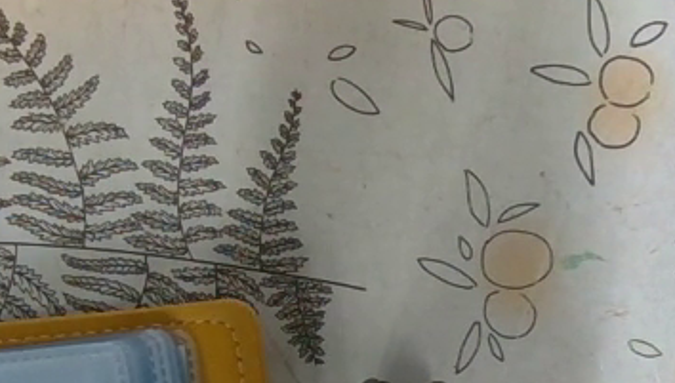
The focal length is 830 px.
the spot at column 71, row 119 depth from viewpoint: 15.9 cm
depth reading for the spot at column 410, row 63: 15.1 cm
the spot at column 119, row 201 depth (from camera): 15.8 cm
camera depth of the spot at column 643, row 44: 14.5 cm
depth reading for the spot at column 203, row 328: 14.5 cm
